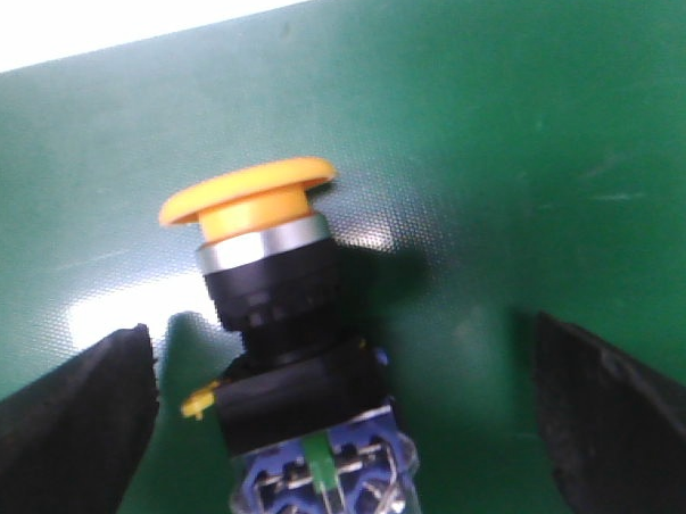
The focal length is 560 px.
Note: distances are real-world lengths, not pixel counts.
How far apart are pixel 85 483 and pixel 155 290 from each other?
0.065 metres

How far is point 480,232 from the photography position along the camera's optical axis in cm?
14.2

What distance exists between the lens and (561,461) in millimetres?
97

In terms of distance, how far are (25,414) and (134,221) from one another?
78mm

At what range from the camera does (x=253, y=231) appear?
0.355 feet

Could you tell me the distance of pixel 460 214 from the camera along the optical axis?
0.466 feet

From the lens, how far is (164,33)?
0.147 metres

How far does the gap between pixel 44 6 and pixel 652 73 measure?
16.3cm

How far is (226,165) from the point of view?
0.143 meters

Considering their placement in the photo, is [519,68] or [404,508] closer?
[404,508]

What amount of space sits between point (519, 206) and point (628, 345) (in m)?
0.044

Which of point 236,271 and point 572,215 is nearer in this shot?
point 236,271

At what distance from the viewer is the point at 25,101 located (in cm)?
14.4

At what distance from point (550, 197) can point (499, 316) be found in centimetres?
3.3

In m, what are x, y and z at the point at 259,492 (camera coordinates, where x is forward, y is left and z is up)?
(0.108, 0.016, -0.045)

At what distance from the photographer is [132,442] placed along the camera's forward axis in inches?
3.78

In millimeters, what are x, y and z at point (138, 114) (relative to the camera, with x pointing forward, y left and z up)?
(144, 53, 37)

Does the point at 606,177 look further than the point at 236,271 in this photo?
Yes

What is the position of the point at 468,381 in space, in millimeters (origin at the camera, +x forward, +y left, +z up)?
(142, -31, -31)

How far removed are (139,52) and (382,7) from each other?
6.5cm

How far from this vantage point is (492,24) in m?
0.144
